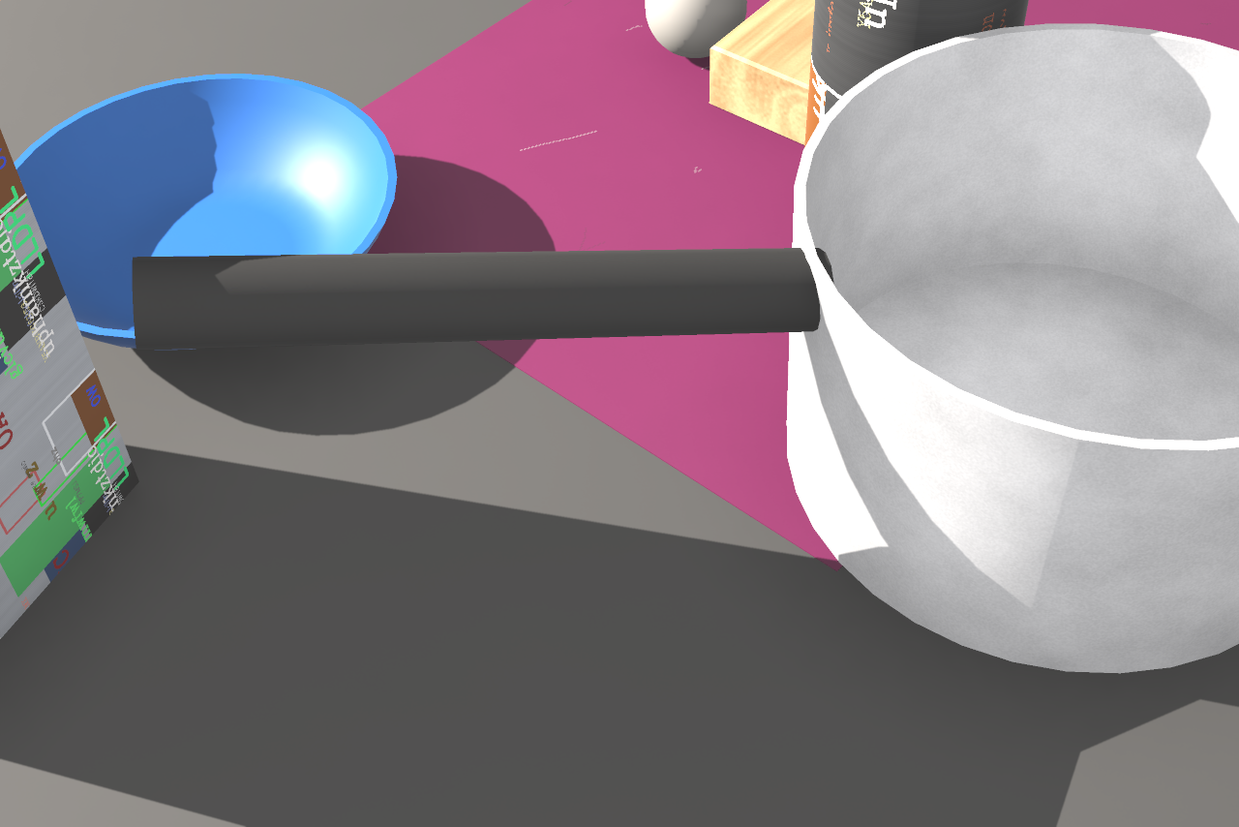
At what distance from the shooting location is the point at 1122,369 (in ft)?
1.642

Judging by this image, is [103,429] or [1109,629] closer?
[1109,629]

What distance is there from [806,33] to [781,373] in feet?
0.503

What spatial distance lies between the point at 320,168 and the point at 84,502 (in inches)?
6.36

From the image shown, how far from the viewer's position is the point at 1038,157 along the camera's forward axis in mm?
504

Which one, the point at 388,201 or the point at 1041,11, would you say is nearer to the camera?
the point at 388,201

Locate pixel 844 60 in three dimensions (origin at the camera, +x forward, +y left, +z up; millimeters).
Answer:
(491, -70, 110)

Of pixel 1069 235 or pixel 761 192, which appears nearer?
pixel 1069 235

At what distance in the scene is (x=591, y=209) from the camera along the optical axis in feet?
1.860

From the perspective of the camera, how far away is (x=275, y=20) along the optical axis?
0.655 meters

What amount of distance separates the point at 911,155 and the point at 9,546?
0.290 metres

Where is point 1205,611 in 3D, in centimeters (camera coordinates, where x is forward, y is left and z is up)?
(41.1, -15.3, -5.2)

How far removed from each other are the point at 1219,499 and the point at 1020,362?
0.137 m

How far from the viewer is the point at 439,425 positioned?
19.64 inches

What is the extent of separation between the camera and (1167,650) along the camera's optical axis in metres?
0.423

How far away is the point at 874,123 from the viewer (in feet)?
1.534

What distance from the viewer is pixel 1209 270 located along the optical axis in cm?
50.7
